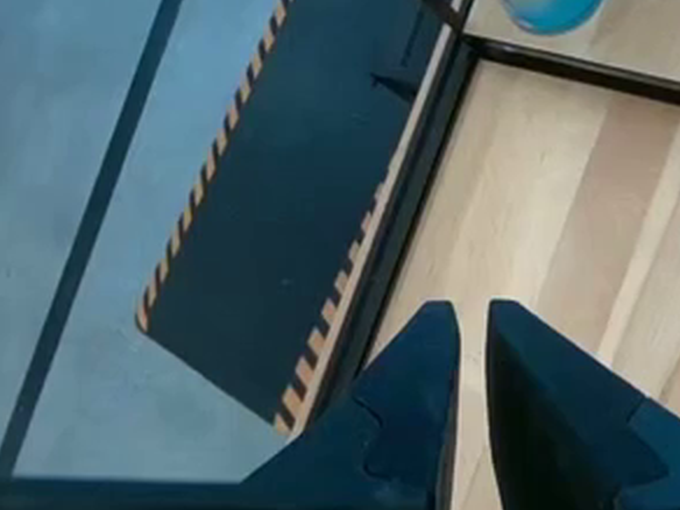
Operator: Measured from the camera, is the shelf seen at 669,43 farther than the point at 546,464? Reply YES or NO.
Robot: YES.
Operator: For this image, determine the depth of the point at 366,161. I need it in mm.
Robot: The depth is 1536 millimetres.
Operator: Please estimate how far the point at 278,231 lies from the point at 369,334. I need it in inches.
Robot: Best guess: 43.3 inches.
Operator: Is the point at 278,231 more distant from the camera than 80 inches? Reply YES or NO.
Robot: NO.
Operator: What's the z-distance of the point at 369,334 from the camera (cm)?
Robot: Depth: 54.0 centimetres.
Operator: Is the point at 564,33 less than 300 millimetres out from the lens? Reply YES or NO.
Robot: NO.
